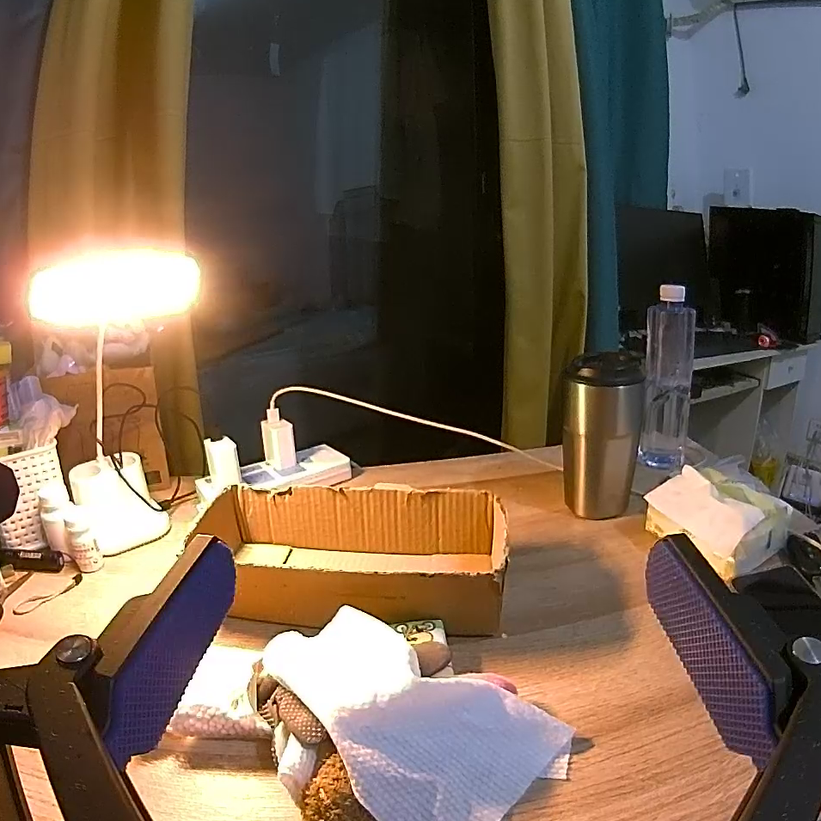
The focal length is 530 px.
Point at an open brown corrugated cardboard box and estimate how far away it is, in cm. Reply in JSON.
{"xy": [363, 539], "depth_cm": 48.7}
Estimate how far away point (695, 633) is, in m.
0.084
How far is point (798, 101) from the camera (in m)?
1.493
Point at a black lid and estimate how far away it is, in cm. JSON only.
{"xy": [604, 368], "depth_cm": 50.3}
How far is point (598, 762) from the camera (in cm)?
25.1
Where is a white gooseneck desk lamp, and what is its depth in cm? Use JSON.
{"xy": [113, 290], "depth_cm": 37.0}
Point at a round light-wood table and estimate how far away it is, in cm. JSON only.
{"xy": [629, 694], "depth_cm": 30.4}
